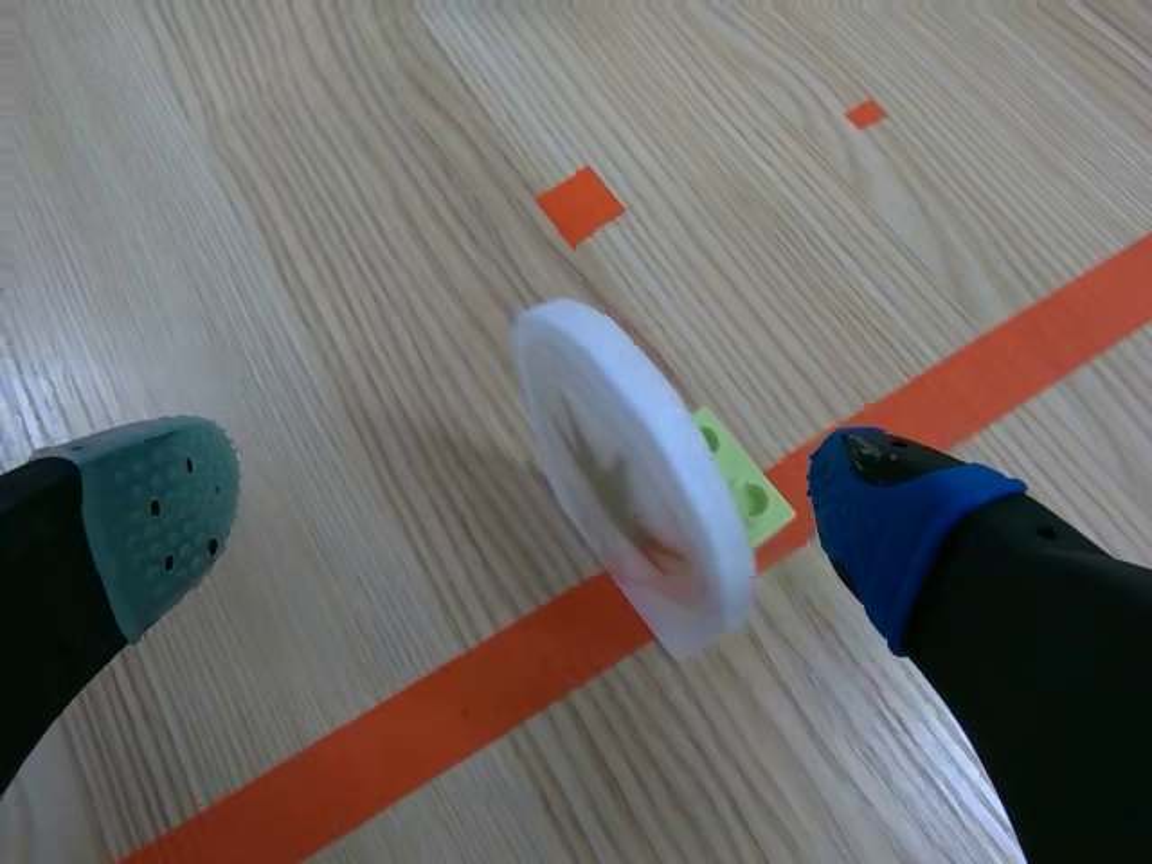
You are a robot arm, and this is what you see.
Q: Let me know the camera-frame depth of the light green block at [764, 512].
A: approx. 170 millimeters
